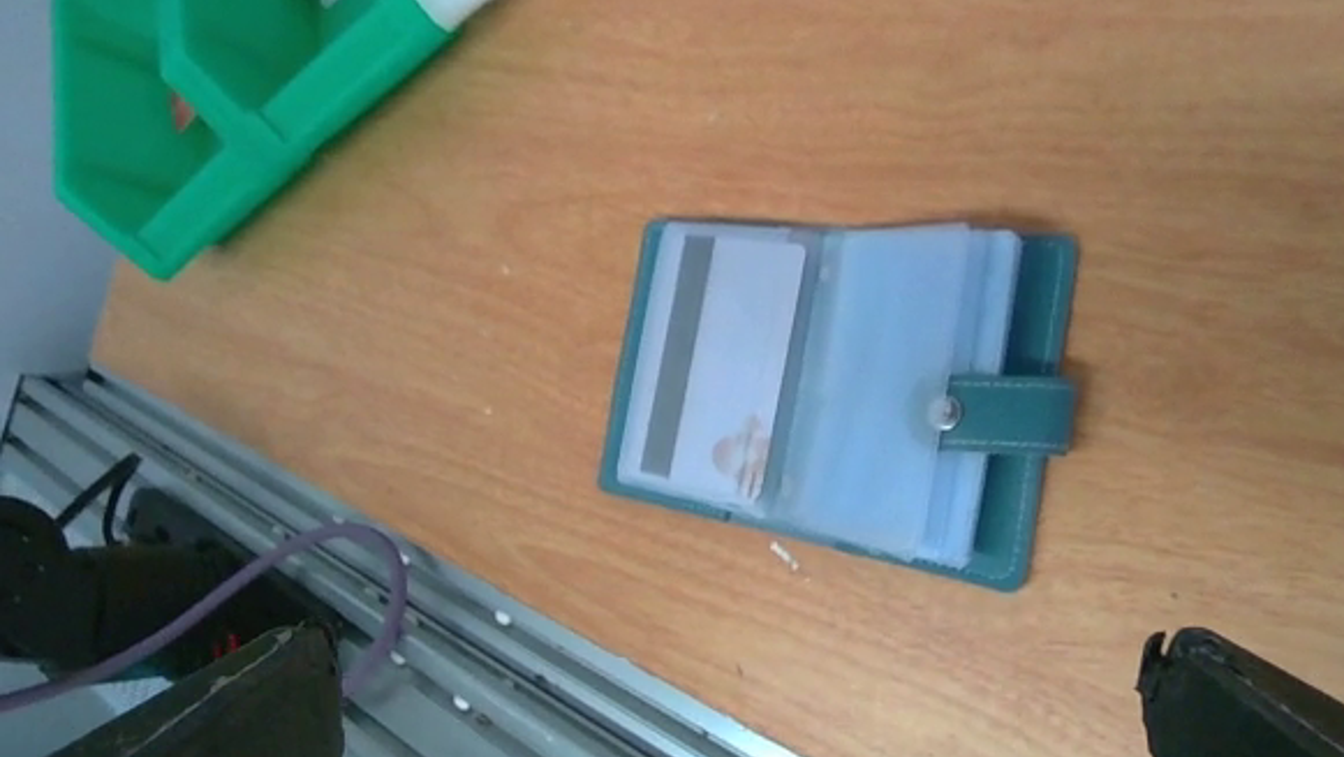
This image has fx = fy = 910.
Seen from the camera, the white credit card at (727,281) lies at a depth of 12.3 in.
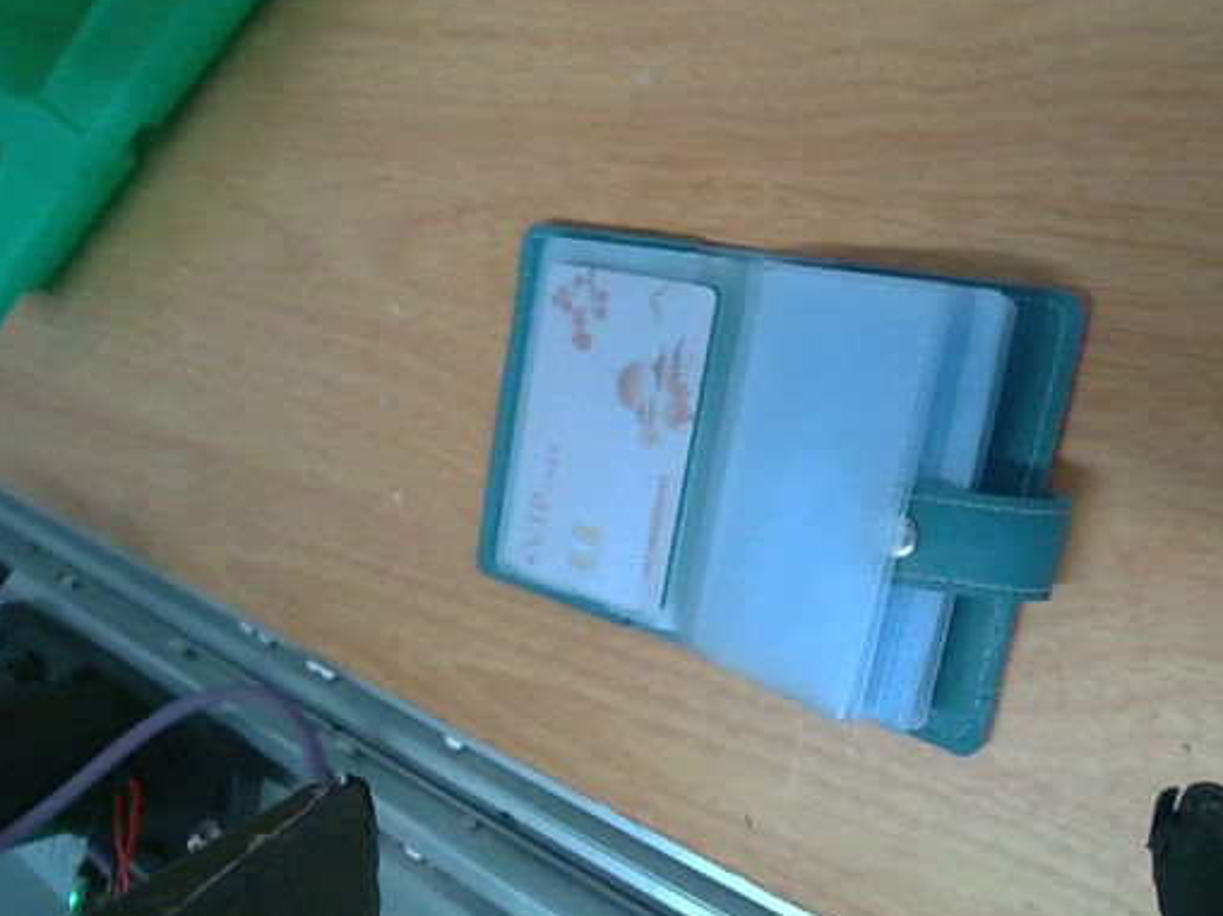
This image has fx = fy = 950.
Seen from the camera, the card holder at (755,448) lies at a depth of 8.7 in.
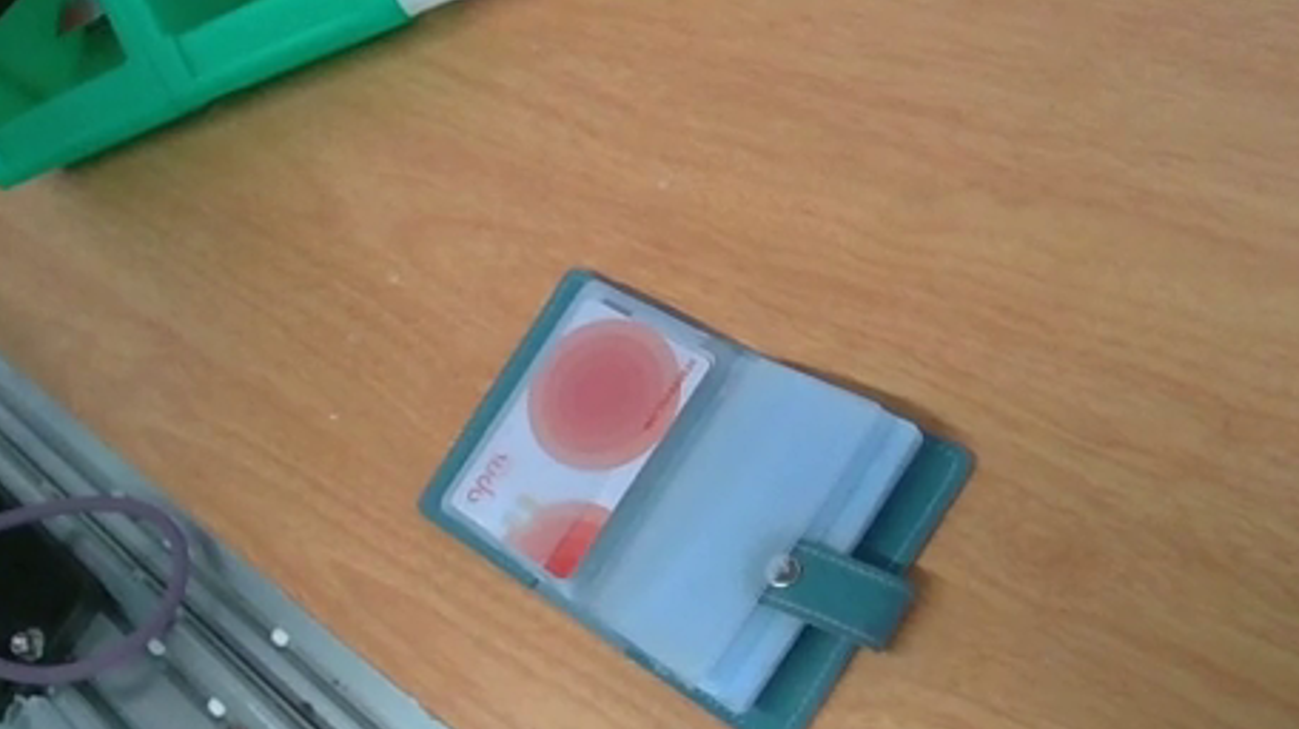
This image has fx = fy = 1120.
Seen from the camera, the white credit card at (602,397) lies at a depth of 14.5 in.
